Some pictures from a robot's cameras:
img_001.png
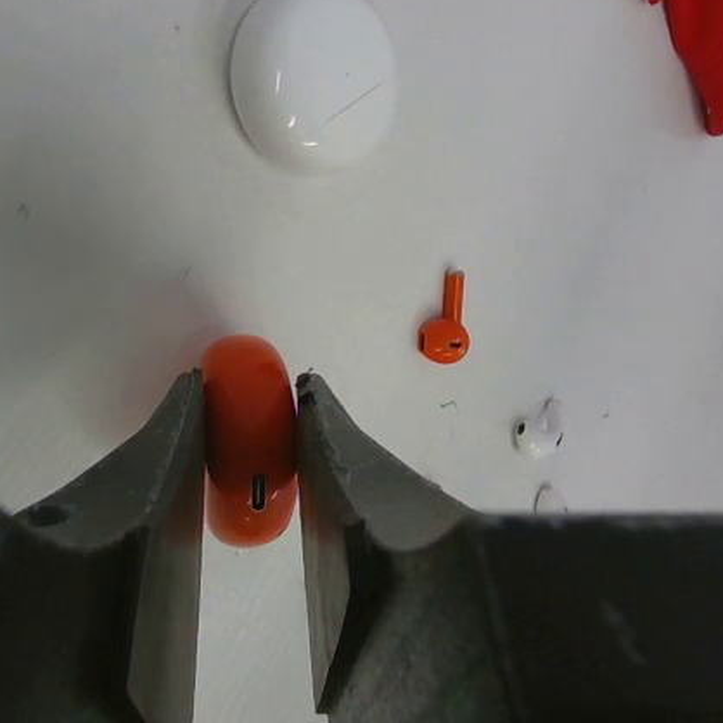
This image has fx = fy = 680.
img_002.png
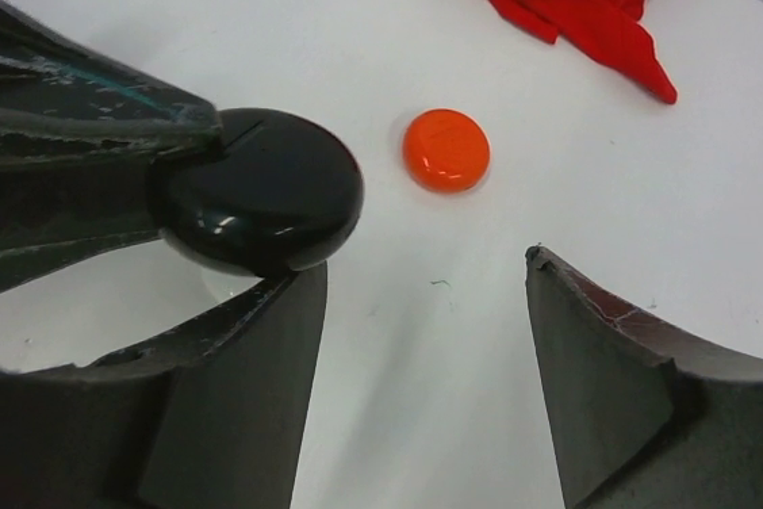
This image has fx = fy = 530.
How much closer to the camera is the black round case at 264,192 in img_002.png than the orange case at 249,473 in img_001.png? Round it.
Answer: 2 cm.
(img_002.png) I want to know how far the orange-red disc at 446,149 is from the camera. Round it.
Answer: 28 cm.
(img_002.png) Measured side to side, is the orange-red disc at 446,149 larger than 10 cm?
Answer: Nope.
